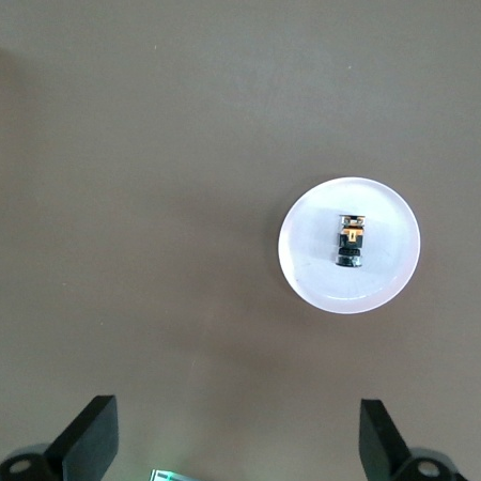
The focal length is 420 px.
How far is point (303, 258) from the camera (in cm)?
56.8
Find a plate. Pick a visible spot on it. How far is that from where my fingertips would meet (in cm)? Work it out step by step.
Where the fingertips would meet: pixel (242, 408), depth ≈ 16.4 cm
Plate: pixel (337, 289), depth ≈ 57.6 cm
Ahead = object depth − fingertip depth = 57.6 − 16.4 = 41.2 cm
Right of the fingertips ≈ 10.4 cm
Down from the fingertips ≈ -1.7 cm
Distance = √(ahead² + right² + down²) = √(41.2² + 10.4² + (-1.7)²) = 42.5 cm
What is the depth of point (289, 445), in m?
0.655
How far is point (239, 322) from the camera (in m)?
0.603
